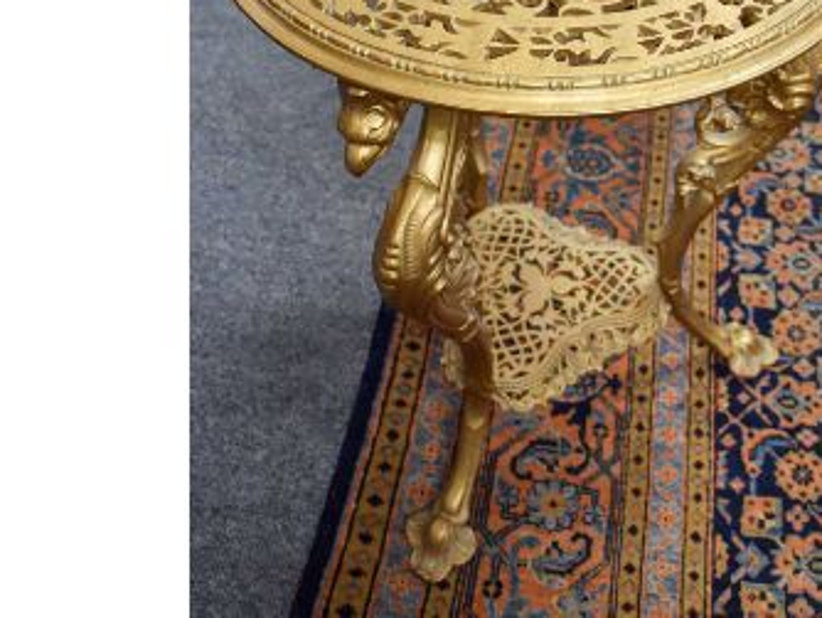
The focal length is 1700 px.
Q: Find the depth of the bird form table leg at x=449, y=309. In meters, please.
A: about 1.89m
